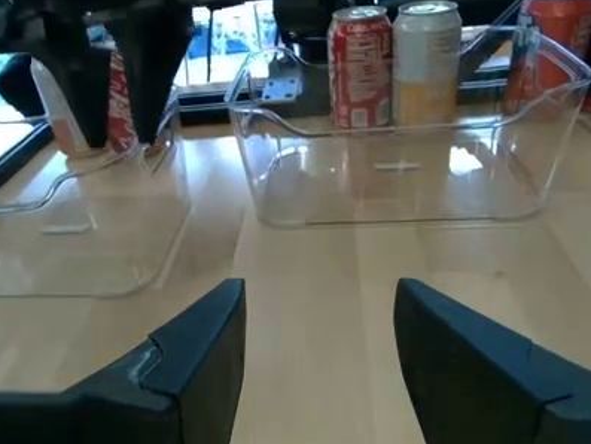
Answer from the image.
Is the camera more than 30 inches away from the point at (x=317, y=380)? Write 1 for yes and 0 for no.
0
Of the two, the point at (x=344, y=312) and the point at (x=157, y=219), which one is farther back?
The point at (x=157, y=219)
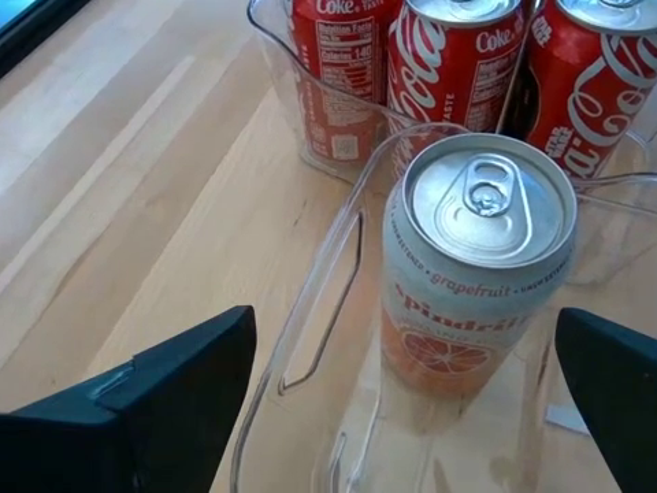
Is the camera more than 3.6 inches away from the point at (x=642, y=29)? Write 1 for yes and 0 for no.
1
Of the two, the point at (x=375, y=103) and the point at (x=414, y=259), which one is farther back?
The point at (x=375, y=103)
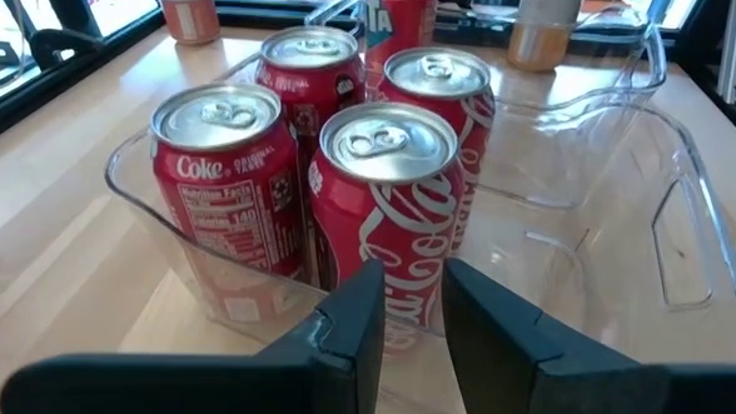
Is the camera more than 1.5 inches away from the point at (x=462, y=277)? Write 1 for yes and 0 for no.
1
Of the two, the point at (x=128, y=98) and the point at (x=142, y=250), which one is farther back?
The point at (x=128, y=98)
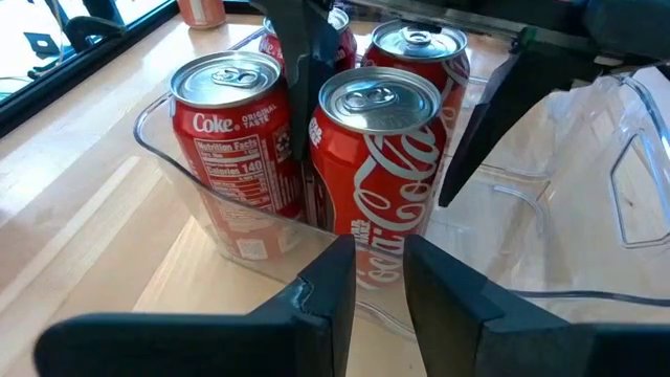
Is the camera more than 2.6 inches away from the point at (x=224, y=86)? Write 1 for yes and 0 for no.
1
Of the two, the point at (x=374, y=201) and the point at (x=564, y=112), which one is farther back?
The point at (x=564, y=112)
